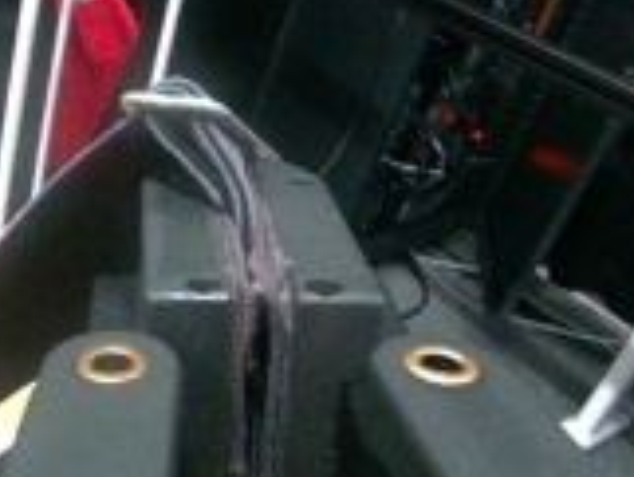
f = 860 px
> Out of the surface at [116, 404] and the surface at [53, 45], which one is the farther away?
The surface at [53, 45]
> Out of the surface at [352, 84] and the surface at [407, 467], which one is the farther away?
The surface at [352, 84]
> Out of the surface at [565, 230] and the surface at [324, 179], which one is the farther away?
The surface at [565, 230]
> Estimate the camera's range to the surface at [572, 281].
2.30 m
